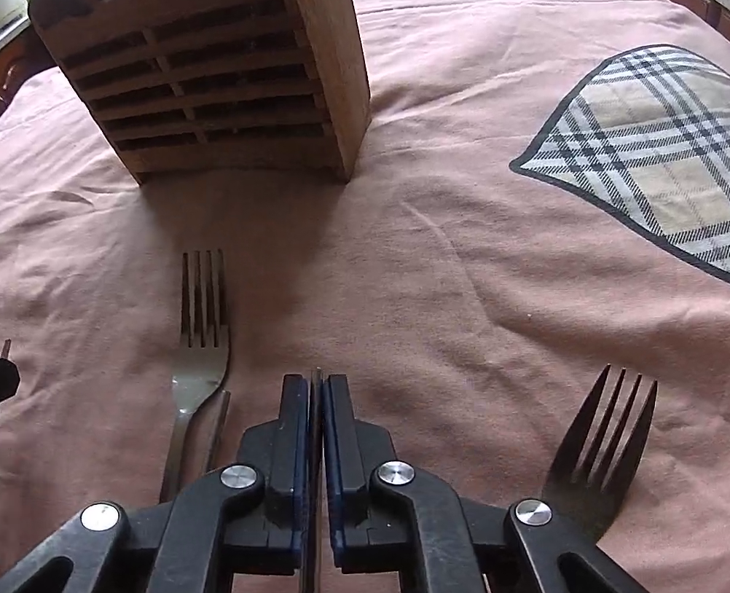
Taking 0.46 m as the threshold, is pixel [181, 95] beyond it from the camera?
Answer: no
So is pixel [274, 246] further from the camera than 0.4 m, would you say?
Answer: no
How much further away from here is pixel [14, 12] than pixel [589, 514] in m? Roughly is fine.
Answer: ~0.87 m
what depth is pixel [48, 131] at
In m, please. Roughly is fine.
Answer: ~0.33 m
Tell me which of pixel [375, 502] and pixel [498, 127] sits nearer to the lens.
Answer: pixel [375, 502]
